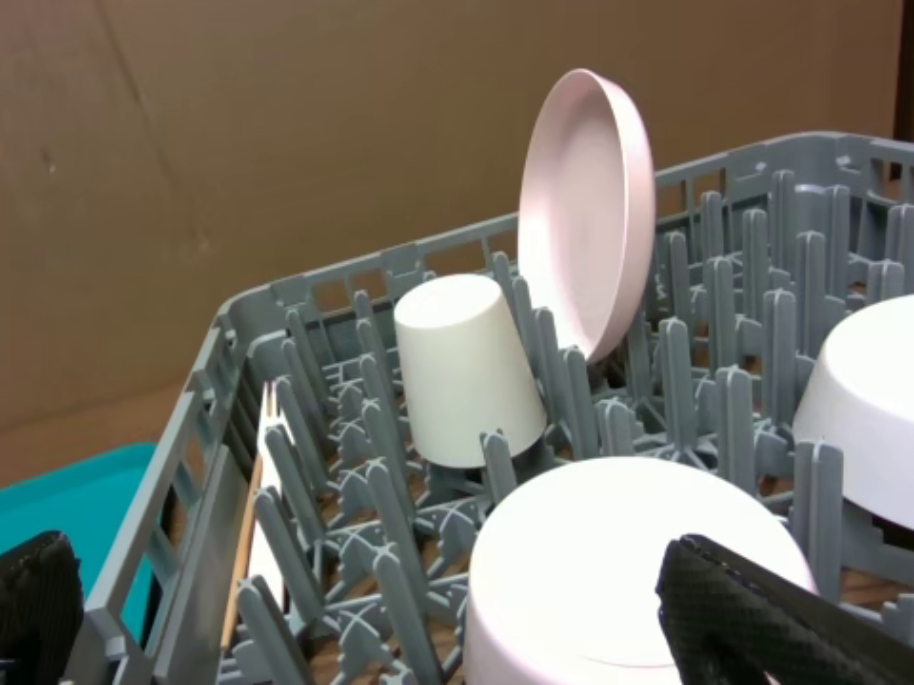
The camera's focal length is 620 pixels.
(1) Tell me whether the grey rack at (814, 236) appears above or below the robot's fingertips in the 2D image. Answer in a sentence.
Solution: In the 2D image, the grey rack at (814, 236) is above the robot's fingertips.
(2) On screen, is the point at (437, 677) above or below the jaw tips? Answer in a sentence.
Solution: In the photo, the point at (437, 677) is below the jaw tips.
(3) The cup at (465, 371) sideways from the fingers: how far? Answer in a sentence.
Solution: For the fingers to line up with the cup at (465, 371), the hand should shift 1.8 in right.
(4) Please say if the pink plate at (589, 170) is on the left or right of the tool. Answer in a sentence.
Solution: Aligning the TCP with the pink plate requires a shift to the right.
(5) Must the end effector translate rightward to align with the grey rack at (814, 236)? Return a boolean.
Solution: True
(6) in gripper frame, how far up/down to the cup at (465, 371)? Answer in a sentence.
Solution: For the arm to point straight at the cup at (465, 371), its up/down shift in the tool frame is 2.7 in down.
